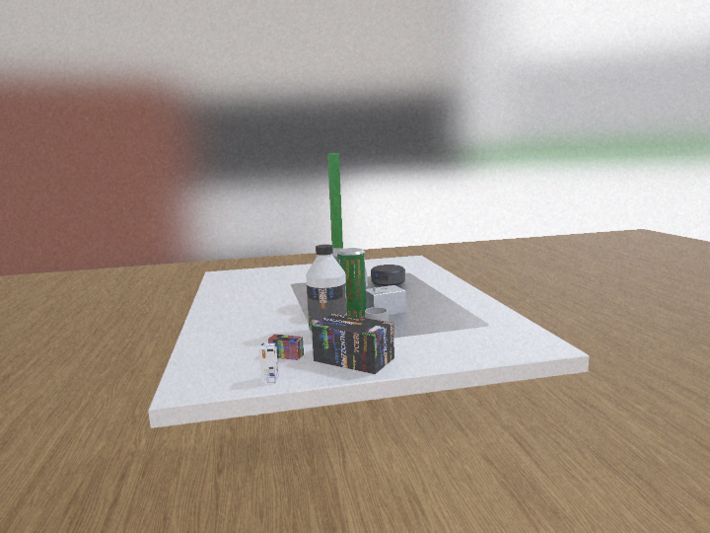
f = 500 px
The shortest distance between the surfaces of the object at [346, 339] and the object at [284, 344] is 2.5 cm.
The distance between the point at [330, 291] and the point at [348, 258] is 11.6 cm.
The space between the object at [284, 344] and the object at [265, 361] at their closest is 6.2 cm.
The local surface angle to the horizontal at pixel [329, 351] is 90 degrees.
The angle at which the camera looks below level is 13 degrees.
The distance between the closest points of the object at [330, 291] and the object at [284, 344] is 6.1 cm.
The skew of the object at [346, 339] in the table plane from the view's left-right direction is 30 degrees.
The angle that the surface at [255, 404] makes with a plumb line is 0 degrees.
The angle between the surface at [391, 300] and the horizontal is 90 degrees.
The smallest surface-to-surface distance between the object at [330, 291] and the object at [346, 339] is 2.7 cm.
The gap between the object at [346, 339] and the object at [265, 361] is 7.0 cm.
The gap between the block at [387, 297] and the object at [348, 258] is 0.7 cm.
